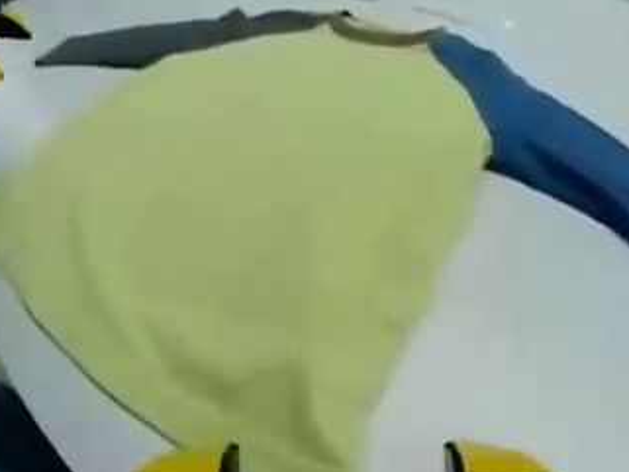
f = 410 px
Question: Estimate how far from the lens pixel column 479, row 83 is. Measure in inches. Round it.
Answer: 13 inches

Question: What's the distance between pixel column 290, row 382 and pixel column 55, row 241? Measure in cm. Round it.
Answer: 19 centimetres

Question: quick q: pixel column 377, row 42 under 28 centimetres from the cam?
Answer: no

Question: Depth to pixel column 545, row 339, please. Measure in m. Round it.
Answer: 0.18 metres

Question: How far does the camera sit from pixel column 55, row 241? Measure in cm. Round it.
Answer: 24 centimetres

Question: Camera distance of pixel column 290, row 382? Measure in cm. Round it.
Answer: 17 centimetres

